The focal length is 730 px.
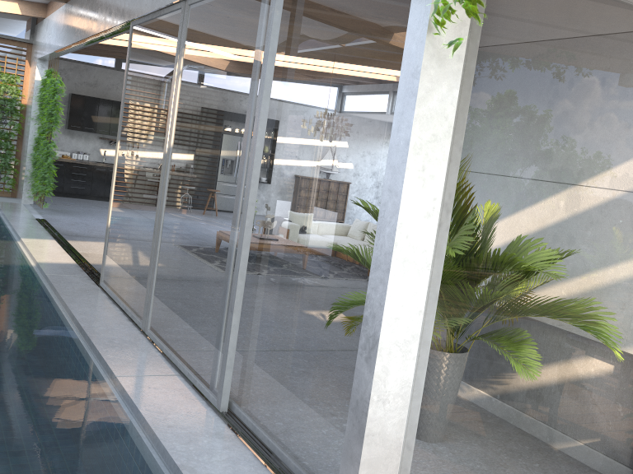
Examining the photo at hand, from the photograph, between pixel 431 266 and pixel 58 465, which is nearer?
pixel 431 266

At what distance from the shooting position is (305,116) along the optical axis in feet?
13.2

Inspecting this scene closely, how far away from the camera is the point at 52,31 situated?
487 inches

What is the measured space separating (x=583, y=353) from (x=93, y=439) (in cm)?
266

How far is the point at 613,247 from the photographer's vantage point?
368 centimetres

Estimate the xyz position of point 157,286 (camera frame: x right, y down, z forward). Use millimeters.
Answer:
(-1267, 399, 5919)

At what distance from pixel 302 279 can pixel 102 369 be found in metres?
2.10

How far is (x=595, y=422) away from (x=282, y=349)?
172cm

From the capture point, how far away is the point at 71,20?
35.2 feet

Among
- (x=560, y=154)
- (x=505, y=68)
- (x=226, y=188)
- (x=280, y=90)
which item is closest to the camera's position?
(x=505, y=68)

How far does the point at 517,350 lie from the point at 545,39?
57.6 inches

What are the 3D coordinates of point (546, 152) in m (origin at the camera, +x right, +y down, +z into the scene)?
(1.08, -0.40, 3.37)

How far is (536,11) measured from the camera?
321 centimetres

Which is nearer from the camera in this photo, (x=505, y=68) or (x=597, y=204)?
(x=505, y=68)

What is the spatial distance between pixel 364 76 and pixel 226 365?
79.3 inches

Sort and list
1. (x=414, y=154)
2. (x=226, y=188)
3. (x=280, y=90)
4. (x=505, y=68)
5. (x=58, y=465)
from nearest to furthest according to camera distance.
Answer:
(x=414, y=154), (x=505, y=68), (x=58, y=465), (x=280, y=90), (x=226, y=188)

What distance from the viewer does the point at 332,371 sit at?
354cm

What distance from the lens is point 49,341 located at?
226 inches

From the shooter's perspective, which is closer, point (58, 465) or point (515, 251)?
point (515, 251)

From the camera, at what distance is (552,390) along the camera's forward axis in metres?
3.64

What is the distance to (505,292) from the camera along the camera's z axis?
11.1ft

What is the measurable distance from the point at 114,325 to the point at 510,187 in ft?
13.3

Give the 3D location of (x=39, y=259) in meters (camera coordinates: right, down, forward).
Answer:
(-3.24, 0.27, 8.73)
